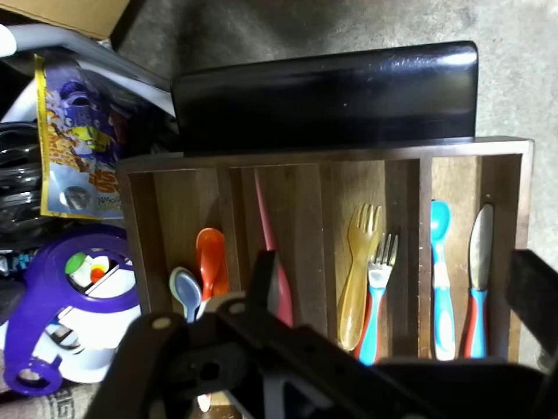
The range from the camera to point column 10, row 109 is 78.2 centimetres.
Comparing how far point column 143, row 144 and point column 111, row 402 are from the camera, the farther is point column 143, row 144.
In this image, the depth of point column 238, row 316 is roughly 11.1 centimetres.
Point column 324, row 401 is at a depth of 7.9 centimetres.
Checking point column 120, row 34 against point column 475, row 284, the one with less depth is point column 475, row 284.
